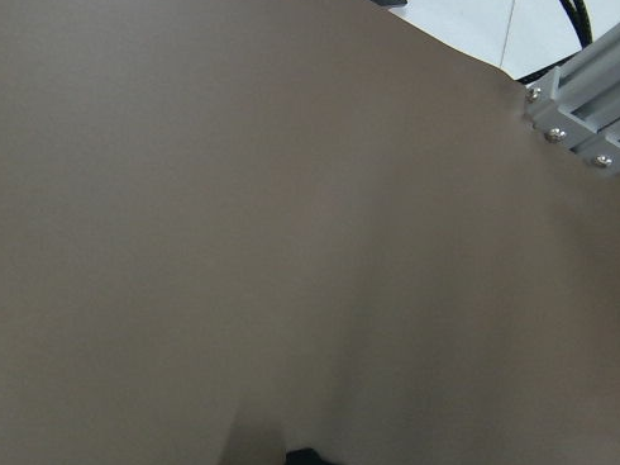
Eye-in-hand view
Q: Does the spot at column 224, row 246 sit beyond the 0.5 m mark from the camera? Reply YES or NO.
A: NO
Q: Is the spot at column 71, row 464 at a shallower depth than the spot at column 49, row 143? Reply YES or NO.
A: YES
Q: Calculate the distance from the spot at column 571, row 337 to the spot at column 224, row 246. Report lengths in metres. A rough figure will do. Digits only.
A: 0.19
